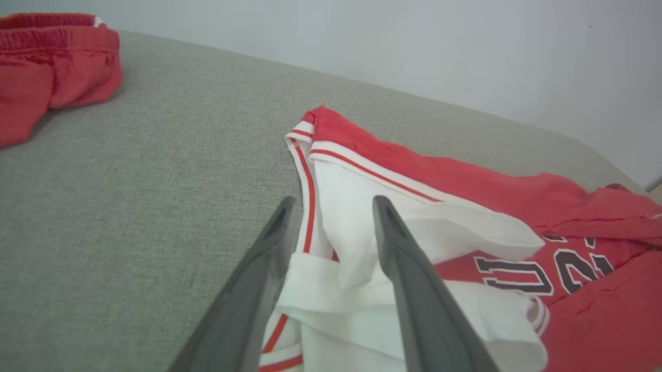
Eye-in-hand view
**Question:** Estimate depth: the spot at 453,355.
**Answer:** about 2.2in

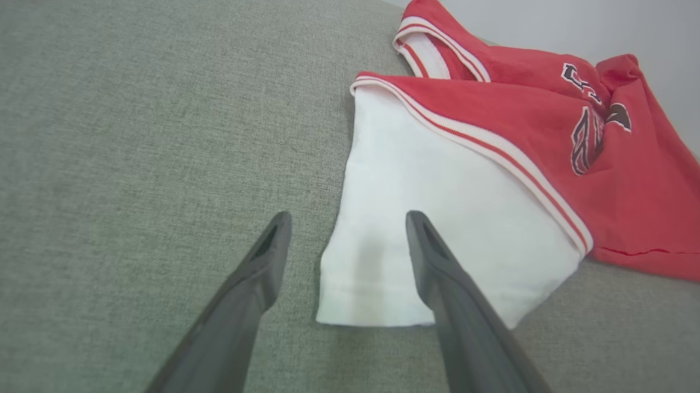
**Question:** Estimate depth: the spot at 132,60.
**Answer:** about 5.8in

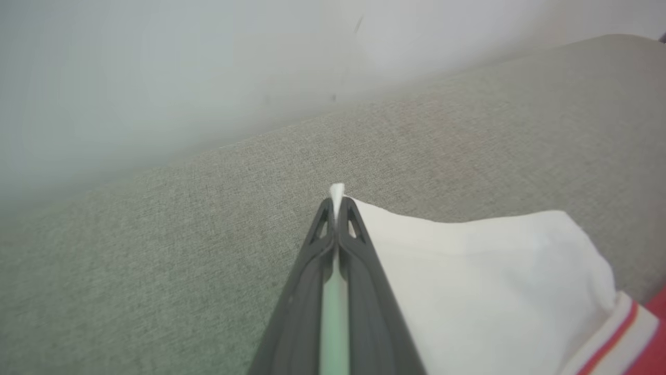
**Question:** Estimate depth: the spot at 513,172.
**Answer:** about 6.6in

